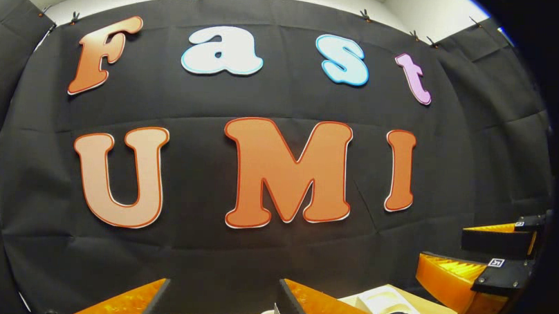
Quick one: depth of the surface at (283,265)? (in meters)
0.416 meters.
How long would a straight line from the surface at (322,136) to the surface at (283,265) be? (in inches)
12.2 inches.
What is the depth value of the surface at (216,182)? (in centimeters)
38.4 centimeters.
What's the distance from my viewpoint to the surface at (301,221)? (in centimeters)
42.1 centimeters.
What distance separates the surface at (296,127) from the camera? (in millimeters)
429 millimeters.
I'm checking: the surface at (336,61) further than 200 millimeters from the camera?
Yes.
